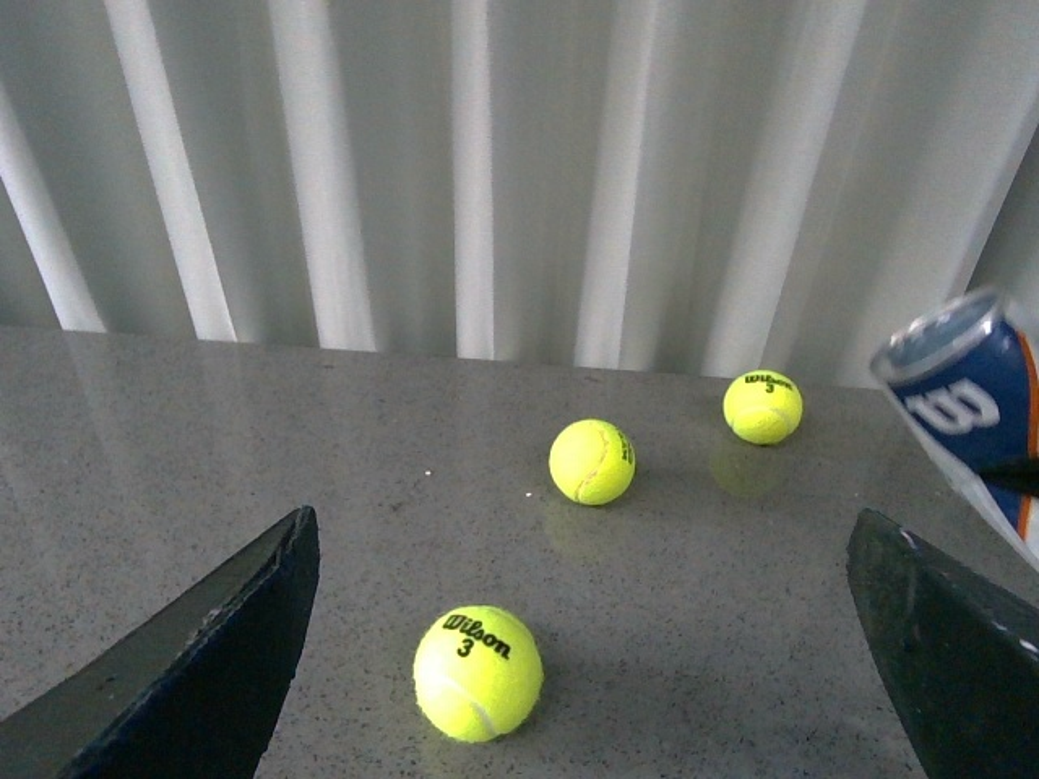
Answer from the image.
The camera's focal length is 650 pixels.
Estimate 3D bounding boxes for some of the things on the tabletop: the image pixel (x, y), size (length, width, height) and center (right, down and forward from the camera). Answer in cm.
1. yellow tennis ball: [478, 669], [5.9, 5.4, 5.9], [-2.1, 15.7, 33.6] cm

